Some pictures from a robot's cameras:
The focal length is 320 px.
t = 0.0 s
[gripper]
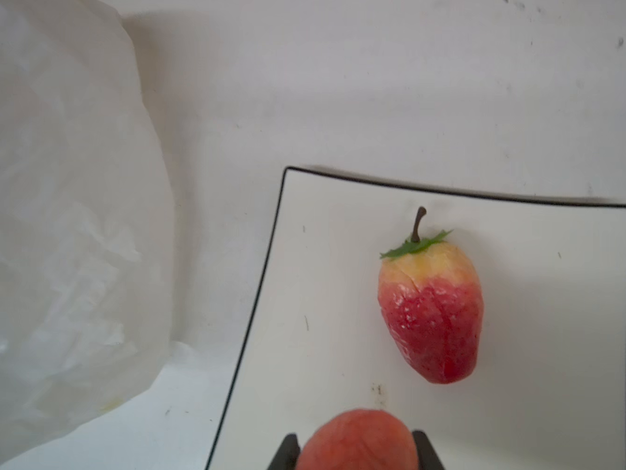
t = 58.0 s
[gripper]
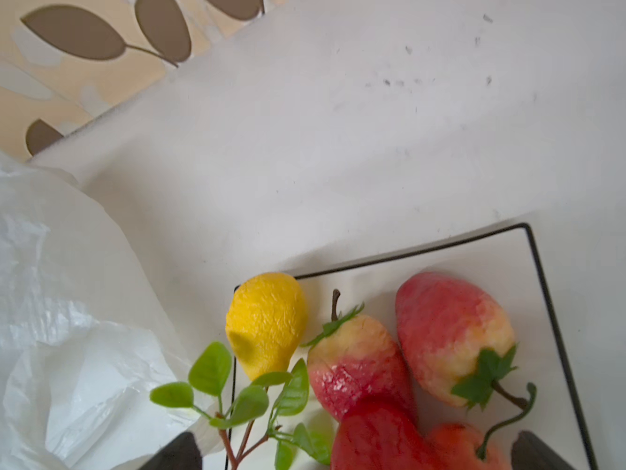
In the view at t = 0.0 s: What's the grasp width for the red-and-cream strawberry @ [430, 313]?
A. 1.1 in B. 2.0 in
B.
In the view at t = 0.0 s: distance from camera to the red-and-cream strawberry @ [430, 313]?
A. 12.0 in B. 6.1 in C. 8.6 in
B.
